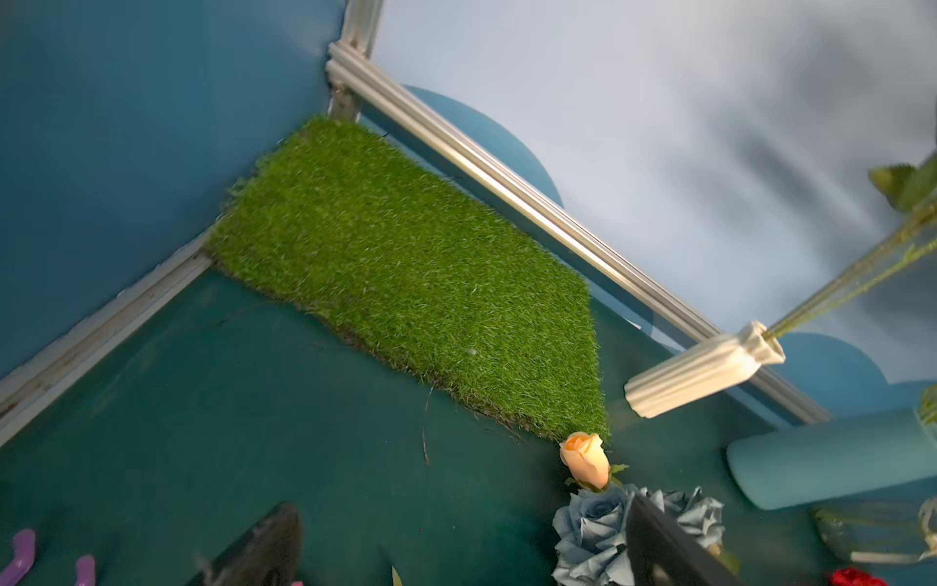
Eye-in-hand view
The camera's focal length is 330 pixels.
**Are the gripper fingertips closer than 20 cm to the peach bud at [586, 459]? Reply YES or NO.**
NO

